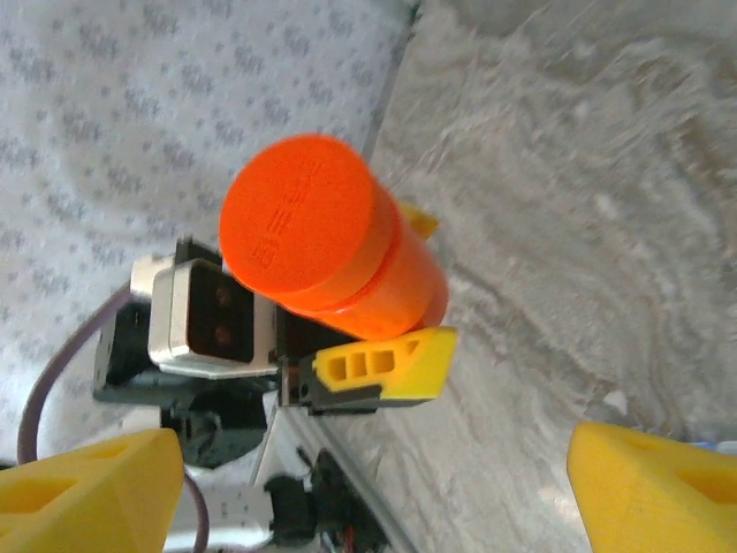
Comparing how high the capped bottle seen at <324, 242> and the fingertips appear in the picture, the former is higher.
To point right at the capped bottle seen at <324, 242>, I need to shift 0.5 in left and 1.1 in up.
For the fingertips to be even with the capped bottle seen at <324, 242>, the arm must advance 1.8 in.
